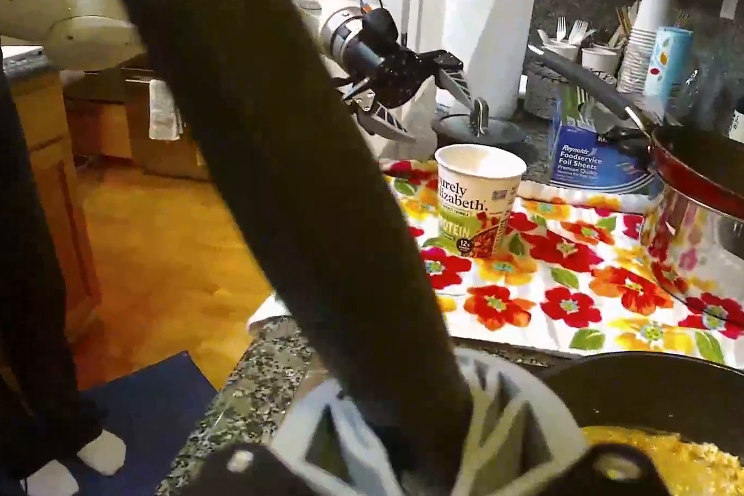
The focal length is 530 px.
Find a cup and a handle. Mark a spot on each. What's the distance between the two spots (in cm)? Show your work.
Cup: at (480, 178), depth: about 48.8 cm
Handle: at (577, 74), depth: about 58.9 cm
Difference in the image plane: about 17.4 cm
Depth difference = 58.9 - 48.8 = 10.1 cm
Distance = sqrt(difference in the image plane^2 + depth difference^2) = sqrt(17.4^2 + 10.1^2) = 20.1 cm
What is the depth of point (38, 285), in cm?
104.0
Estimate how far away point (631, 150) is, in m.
0.563
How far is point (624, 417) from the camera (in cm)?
22.9
